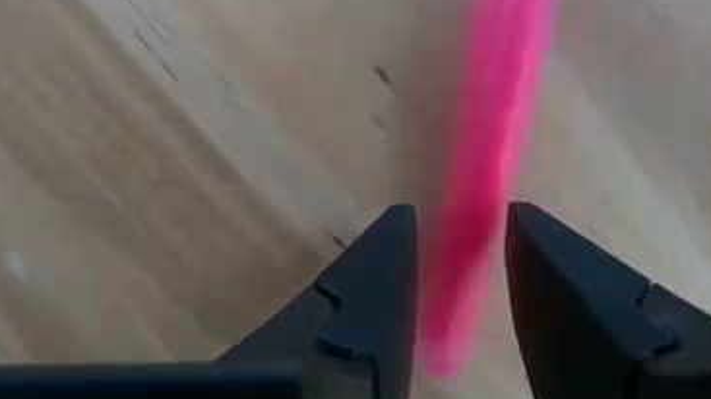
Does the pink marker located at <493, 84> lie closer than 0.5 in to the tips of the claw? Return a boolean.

false

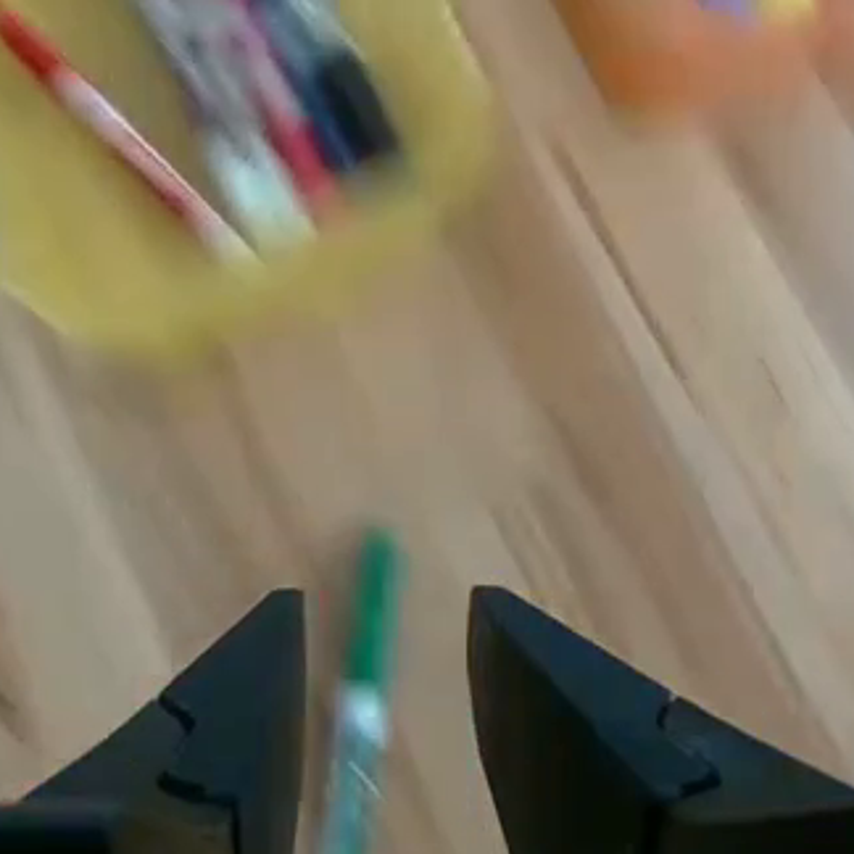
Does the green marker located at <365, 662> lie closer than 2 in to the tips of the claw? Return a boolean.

false

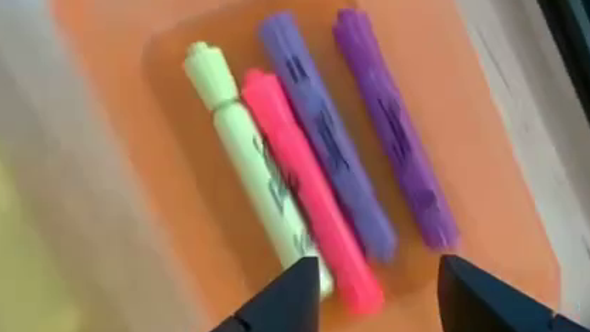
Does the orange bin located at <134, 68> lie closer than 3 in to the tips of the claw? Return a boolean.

false

